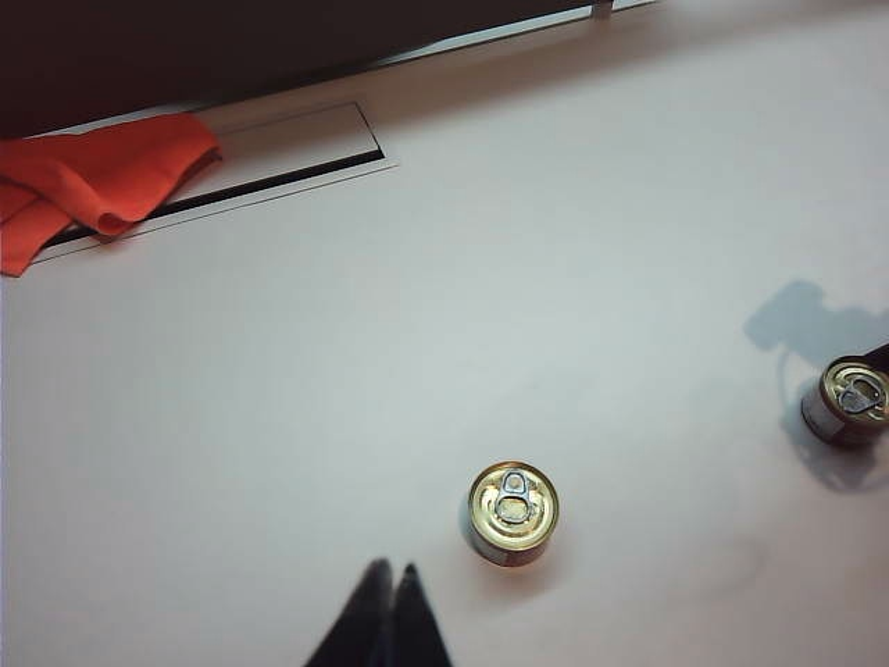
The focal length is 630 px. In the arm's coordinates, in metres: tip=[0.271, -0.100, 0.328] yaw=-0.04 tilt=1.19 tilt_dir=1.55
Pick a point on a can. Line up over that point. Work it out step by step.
Can: at (514, 500)
Spot straight below the gripper: below the picture
Offset right in the picture ≈ 0.030 m
Offset up in the picture ≈ 0.117 m
Picture right, in the arm's axes = (cos(yaw), sin(yaw)) = (cos(-0.04), sin(-0.04)) = (0.999, -0.040)
Picture up, in the arm's axes = (-sin(yaw), cos(yaw)) = (0.040, 0.999)
Move = offset right × picture right + offset up × picture up = 0.030 × (0.999, -0.040) + 0.117 × (0.040, 0.999) = (0.035, 0.116) m
Goal = tip + move = (0.271, -0.100) + (0.035, 0.116) = (0.306, 0.016) m
Distance to move = √(0.035² + 0.116²) = 0.121 m
Already lined up (within 0.02 m)? 0.121 ≥ 0.02, so no
